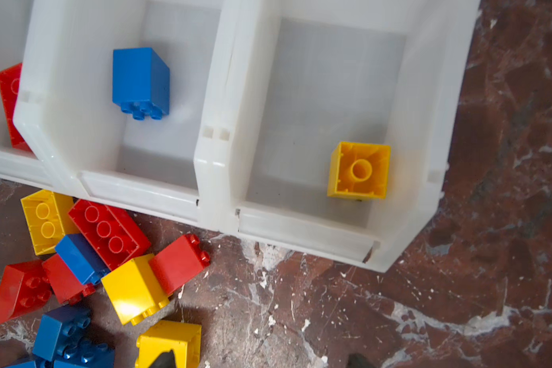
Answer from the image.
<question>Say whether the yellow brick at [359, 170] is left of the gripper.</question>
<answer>Nope</answer>
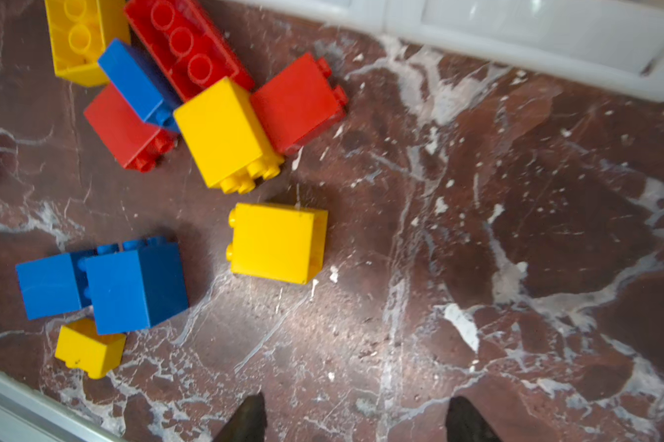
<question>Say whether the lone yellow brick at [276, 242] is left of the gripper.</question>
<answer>Yep</answer>
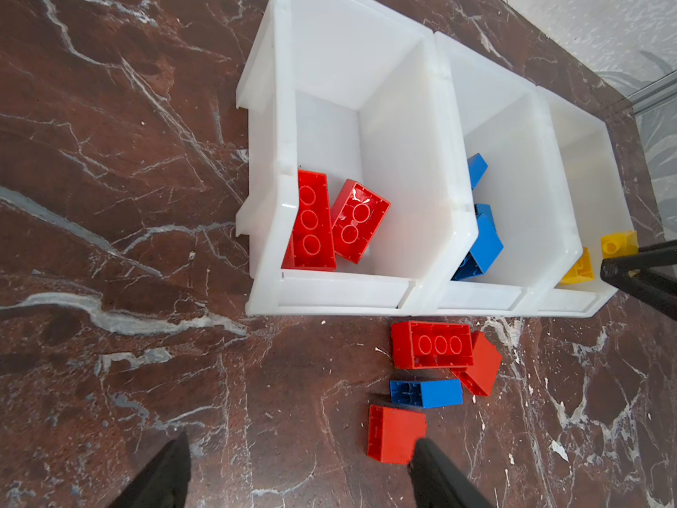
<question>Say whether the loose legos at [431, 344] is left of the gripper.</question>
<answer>Nope</answer>
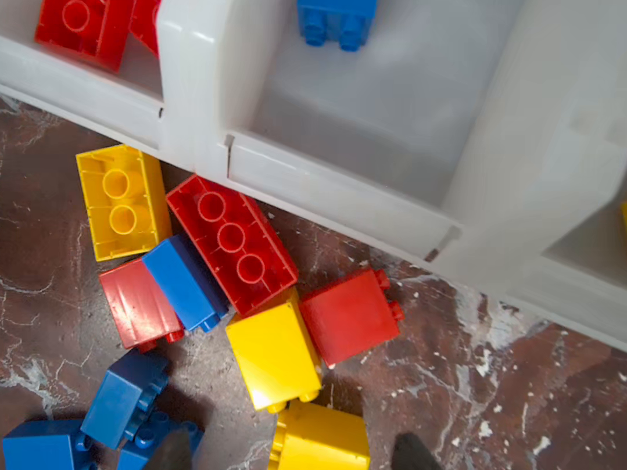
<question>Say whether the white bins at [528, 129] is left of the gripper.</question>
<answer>Nope</answer>
